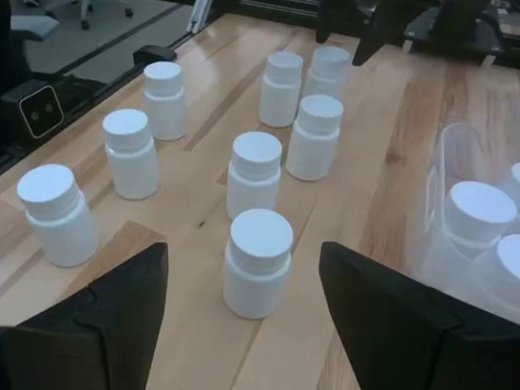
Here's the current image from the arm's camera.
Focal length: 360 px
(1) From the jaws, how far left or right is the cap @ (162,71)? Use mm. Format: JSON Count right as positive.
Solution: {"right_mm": -56}
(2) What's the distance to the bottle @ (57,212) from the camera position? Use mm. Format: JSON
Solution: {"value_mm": 229}
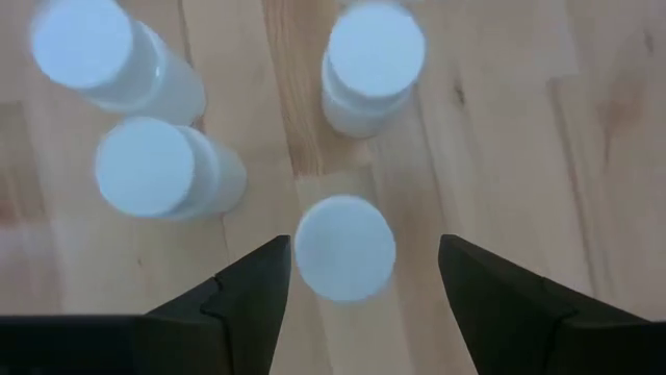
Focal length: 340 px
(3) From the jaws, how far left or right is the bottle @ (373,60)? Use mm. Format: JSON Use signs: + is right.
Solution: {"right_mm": 4}
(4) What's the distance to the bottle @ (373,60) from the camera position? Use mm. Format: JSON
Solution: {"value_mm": 121}
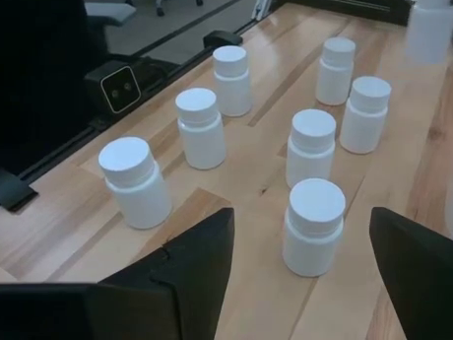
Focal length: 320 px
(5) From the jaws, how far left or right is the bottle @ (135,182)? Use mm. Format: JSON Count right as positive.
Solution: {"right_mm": -109}
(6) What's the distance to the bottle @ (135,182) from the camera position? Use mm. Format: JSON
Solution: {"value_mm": 231}
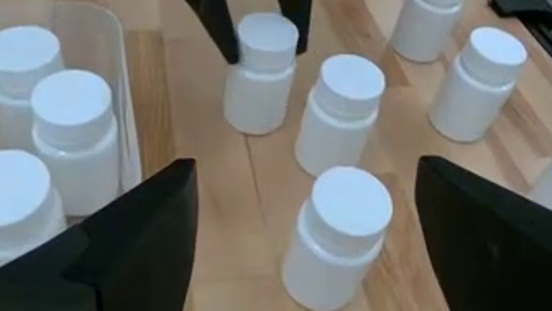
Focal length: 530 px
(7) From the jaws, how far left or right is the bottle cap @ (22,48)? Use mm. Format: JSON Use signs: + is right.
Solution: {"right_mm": -131}
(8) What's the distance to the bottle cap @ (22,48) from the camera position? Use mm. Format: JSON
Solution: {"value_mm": 262}
